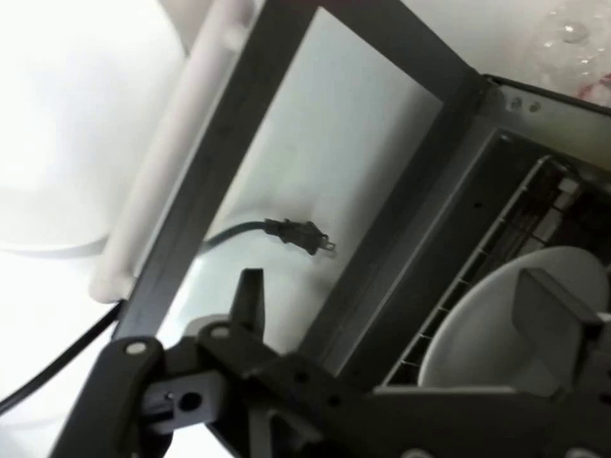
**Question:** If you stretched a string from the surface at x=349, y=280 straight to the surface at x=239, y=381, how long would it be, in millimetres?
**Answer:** About 293 mm.

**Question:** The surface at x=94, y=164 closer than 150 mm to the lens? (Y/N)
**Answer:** N.

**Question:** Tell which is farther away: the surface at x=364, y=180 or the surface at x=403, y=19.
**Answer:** The surface at x=364, y=180.

